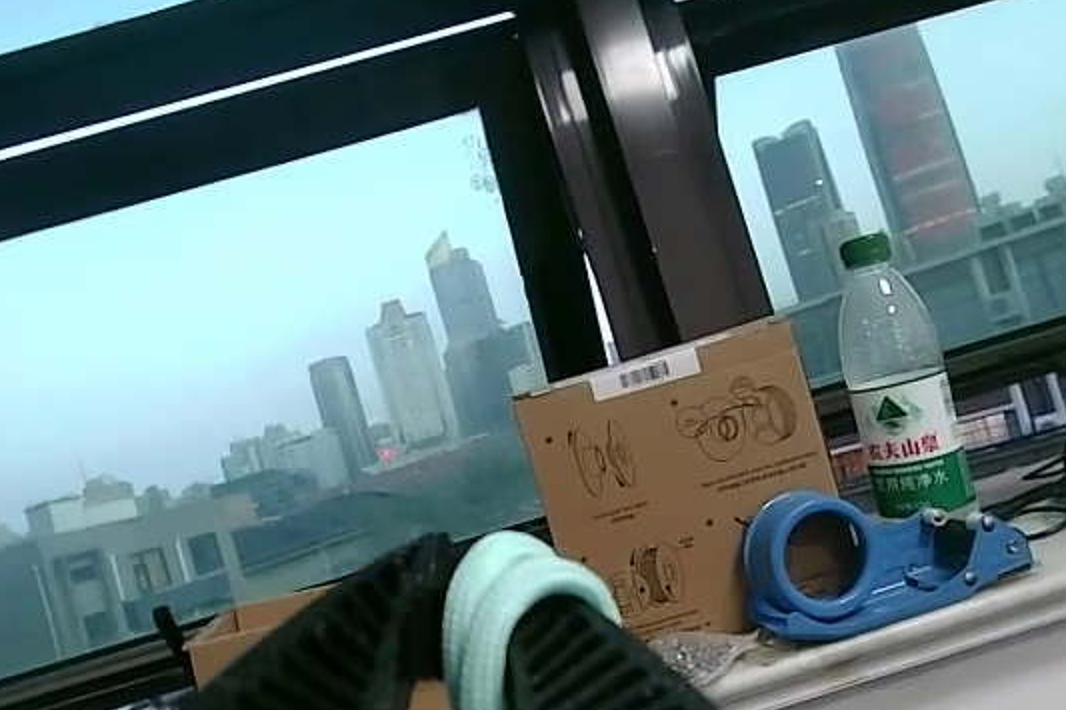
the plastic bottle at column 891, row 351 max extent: 131 mm
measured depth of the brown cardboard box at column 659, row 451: 422 mm
